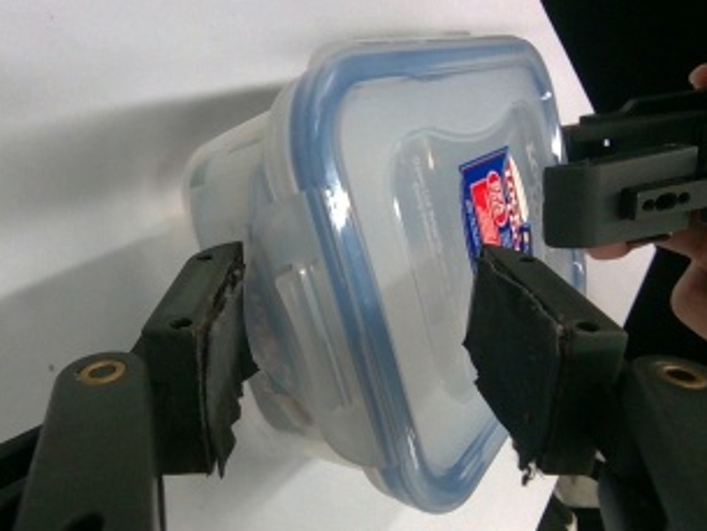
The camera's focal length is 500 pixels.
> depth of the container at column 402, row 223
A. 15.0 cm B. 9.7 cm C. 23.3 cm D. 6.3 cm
B
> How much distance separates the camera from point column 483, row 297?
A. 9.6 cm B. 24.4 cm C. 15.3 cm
A
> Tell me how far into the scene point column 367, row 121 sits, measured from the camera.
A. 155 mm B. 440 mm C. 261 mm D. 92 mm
D
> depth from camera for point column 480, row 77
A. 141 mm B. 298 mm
A
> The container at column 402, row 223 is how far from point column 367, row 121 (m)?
0.020 m.
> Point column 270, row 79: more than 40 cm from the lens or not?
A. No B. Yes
A
